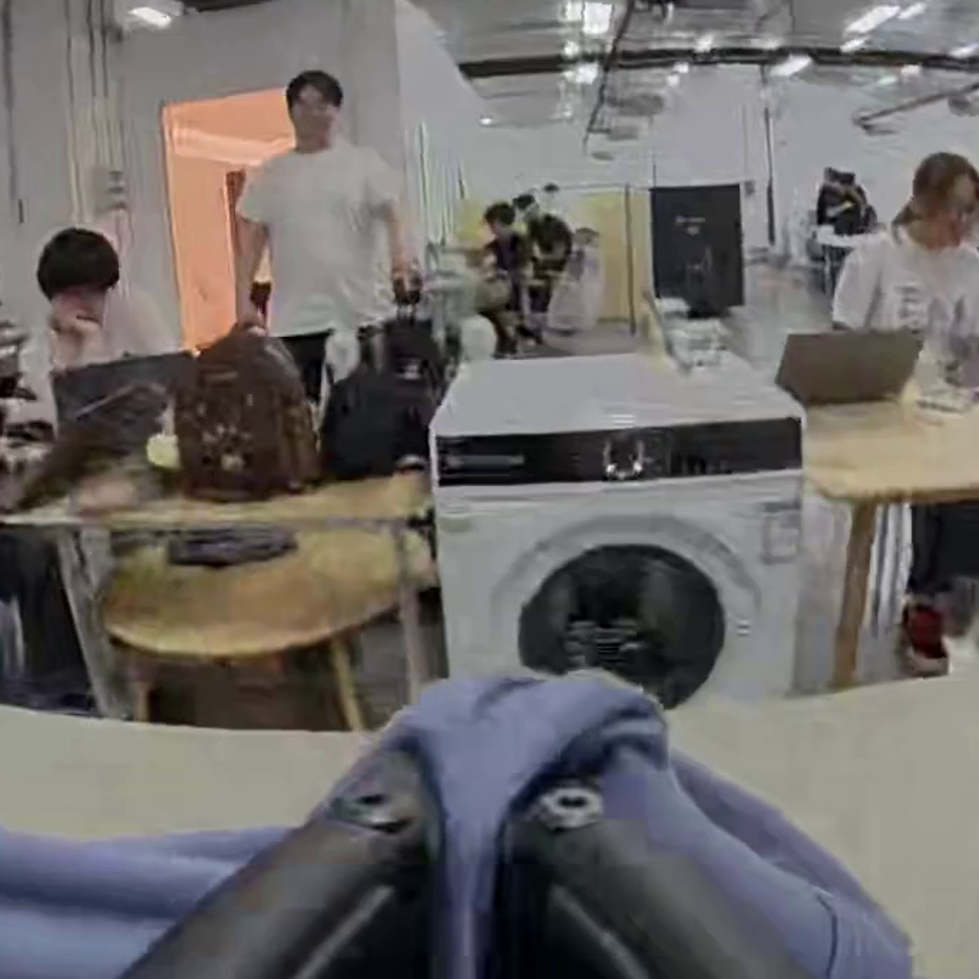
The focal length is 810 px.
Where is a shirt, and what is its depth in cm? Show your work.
Position in the image: (326, 202)
Endpoints: (313, 152), (332, 328)
Apparent span = √((332 − 313)² + (328 − 152)²) = 177 px
True span ≈ 63.6 cm
Depth = focal length × true span ÷ apparent span = 810 × 63.6 ÷ 177 = 291.1 cm
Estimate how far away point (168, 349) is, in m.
2.02
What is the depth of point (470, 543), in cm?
127.4
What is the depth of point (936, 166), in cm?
184.3
